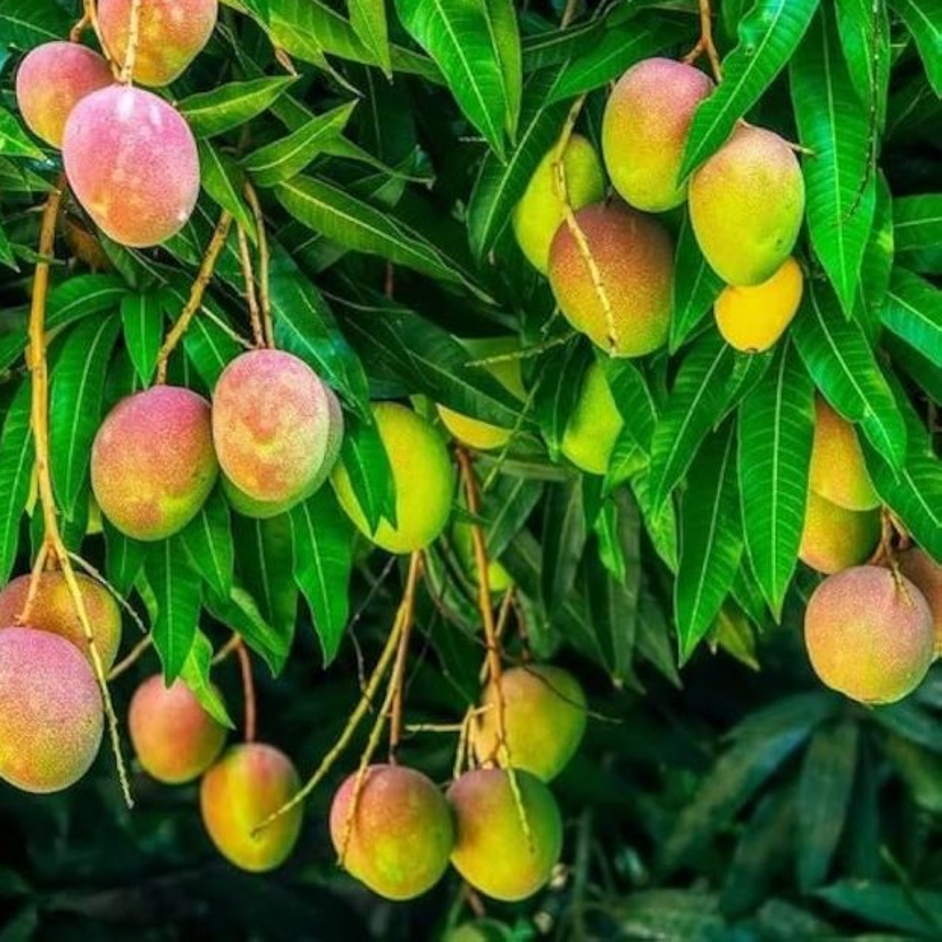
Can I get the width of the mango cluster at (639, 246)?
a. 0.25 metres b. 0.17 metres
b. 0.17 metres
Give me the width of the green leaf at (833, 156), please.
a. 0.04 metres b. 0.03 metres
a. 0.04 metres
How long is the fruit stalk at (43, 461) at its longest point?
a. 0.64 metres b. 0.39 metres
b. 0.39 metres
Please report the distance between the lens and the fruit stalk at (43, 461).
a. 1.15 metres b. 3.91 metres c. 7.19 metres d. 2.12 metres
d. 2.12 metres
